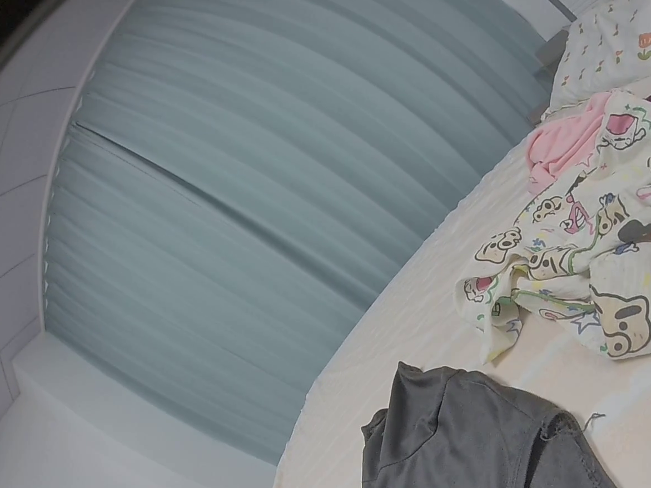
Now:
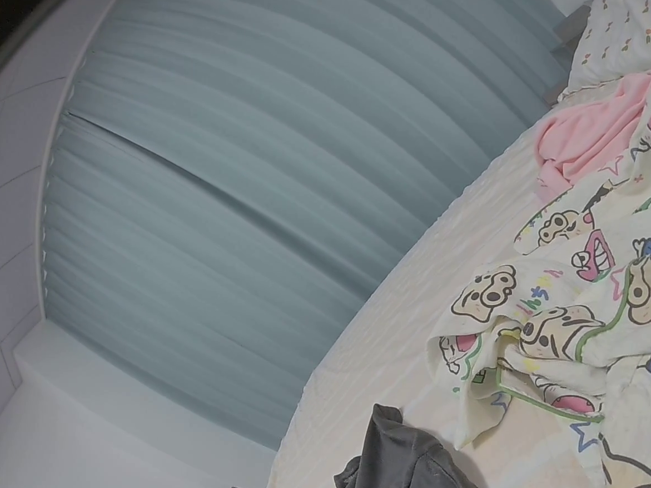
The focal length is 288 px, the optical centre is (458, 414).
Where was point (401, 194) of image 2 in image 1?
[399, 211]
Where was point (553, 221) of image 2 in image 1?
[544, 205]
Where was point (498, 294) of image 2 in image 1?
[510, 242]
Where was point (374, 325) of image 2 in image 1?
[382, 323]
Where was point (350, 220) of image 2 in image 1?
[351, 236]
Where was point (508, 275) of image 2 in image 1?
[516, 232]
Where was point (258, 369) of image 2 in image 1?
[259, 383]
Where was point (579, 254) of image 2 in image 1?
[564, 222]
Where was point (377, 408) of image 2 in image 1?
[401, 364]
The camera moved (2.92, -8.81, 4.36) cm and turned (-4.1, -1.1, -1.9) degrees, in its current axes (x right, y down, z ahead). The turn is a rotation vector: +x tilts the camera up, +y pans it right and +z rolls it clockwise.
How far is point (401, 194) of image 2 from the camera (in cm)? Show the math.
In image 1: (399, 211)
Lens distortion: too large to triangulate
Depth ≈ 109.9 cm
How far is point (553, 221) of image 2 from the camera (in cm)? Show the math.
In image 1: (544, 205)
Lens distortion: too large to triangulate
Depth ≈ 22.4 cm
